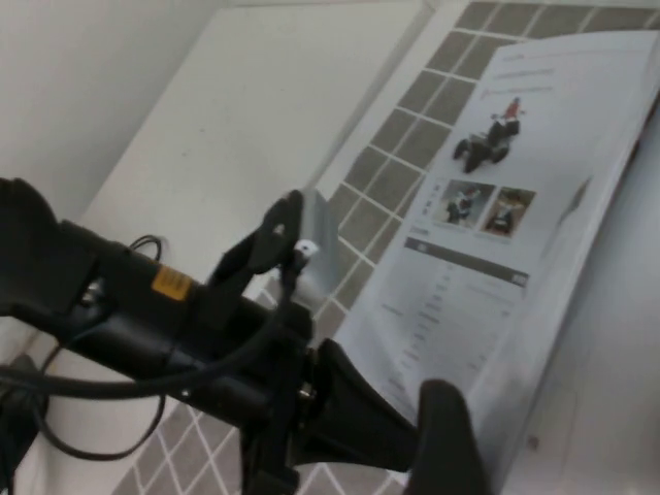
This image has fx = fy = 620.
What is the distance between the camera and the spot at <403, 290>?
410 millimetres
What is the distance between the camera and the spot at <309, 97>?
639 millimetres
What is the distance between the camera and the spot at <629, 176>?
323 millimetres
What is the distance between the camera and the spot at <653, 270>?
293 millimetres
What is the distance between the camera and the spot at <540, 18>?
438 millimetres
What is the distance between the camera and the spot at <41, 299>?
267 millimetres
